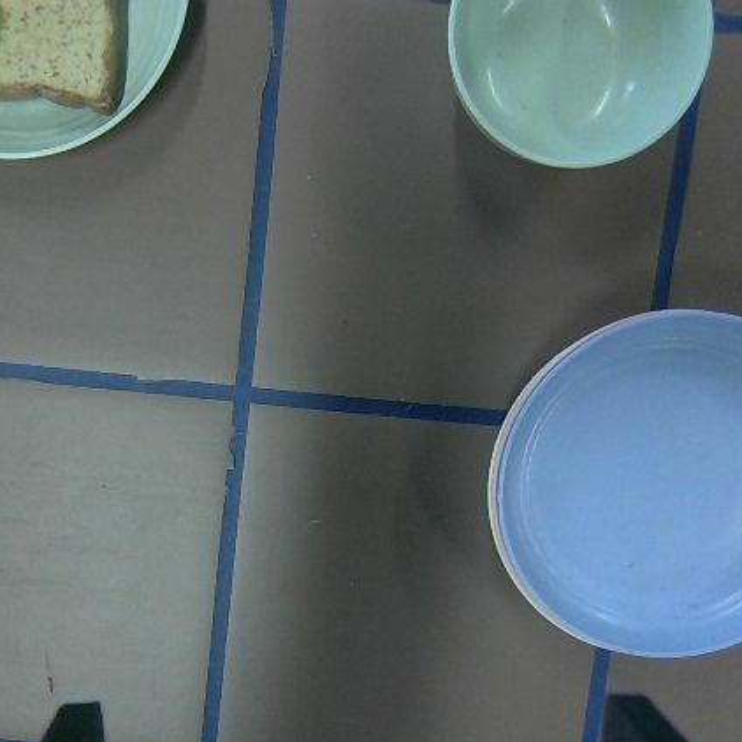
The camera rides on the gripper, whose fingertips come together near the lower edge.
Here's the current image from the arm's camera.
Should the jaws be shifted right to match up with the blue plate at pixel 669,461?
Yes.
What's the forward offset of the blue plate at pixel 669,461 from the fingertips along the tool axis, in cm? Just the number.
33.6
